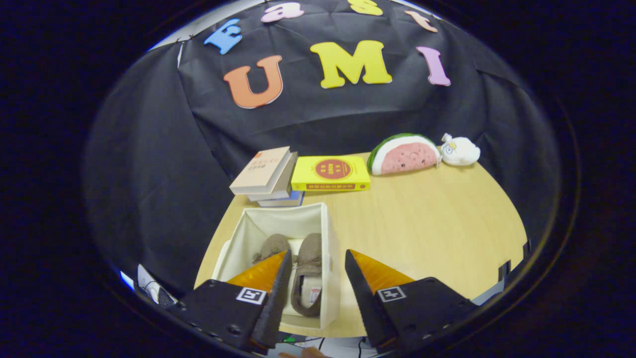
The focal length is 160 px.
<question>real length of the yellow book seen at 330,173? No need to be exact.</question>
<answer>It measures roughly 26 cm.</answer>
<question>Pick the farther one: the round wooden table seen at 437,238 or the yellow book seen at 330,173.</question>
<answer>The yellow book sits farther back.</answer>
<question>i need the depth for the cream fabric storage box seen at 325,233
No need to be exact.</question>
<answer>Around 24 cm.</answer>
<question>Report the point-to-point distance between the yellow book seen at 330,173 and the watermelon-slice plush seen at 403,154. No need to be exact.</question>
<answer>Roughly 27 cm.</answer>
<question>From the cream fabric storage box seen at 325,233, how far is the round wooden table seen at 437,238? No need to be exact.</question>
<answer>approx 32 cm</answer>
